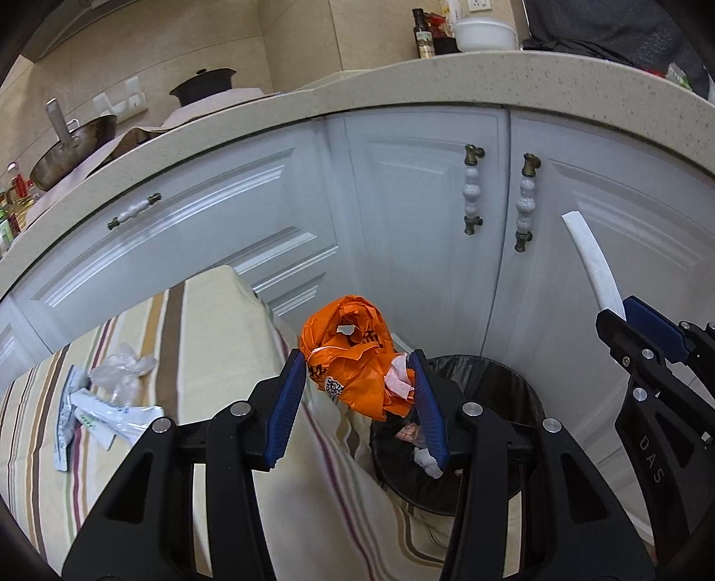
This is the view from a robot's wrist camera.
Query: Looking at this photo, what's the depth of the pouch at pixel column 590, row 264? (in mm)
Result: 117 mm
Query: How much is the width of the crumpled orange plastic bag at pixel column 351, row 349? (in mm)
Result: 37 mm
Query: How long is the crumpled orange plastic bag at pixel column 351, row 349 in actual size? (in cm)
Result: 5.2 cm
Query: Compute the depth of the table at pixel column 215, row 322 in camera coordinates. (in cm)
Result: 25.6 cm
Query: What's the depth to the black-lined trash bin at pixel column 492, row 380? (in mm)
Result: 412 mm
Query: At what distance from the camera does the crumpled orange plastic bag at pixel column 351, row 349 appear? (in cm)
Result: 10.8 cm
